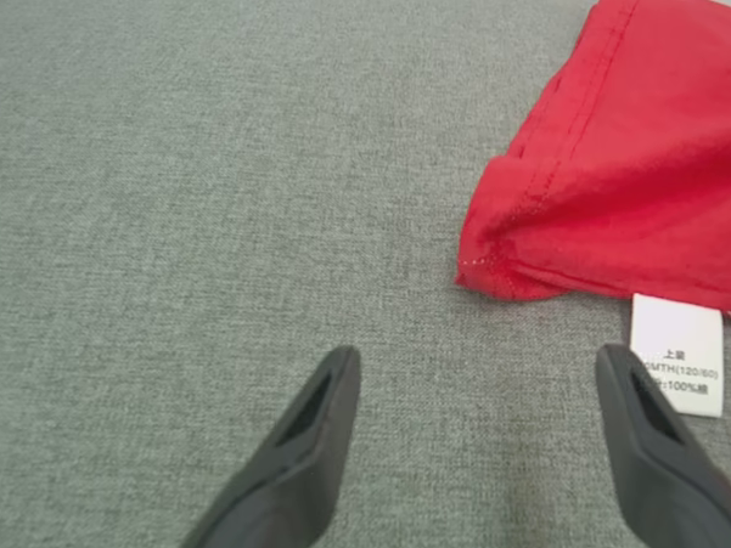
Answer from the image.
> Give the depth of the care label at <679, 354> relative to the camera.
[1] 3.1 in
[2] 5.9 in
[2] 5.9 in
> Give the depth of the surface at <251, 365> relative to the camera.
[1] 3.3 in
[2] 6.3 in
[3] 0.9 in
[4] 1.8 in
[2] 6.3 in
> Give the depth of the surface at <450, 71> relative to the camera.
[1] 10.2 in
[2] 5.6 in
[1] 10.2 in
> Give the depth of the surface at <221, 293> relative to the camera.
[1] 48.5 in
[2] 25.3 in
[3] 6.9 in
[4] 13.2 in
[3] 6.9 in
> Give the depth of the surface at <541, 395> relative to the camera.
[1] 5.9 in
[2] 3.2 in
[1] 5.9 in
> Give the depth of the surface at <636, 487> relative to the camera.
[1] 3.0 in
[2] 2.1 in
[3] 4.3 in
[1] 3.0 in
